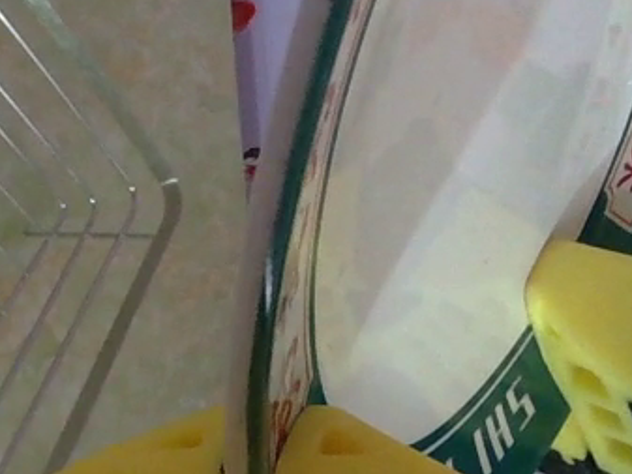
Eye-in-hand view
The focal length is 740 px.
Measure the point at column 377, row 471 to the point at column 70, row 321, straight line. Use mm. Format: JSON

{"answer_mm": 486}

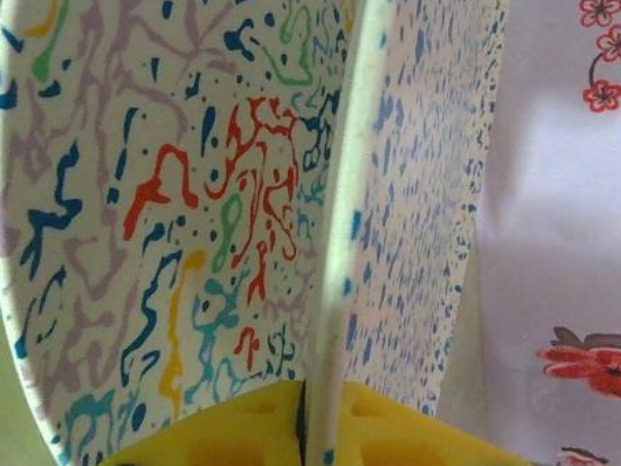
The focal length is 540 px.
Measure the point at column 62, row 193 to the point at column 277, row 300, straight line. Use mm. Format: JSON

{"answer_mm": 88}

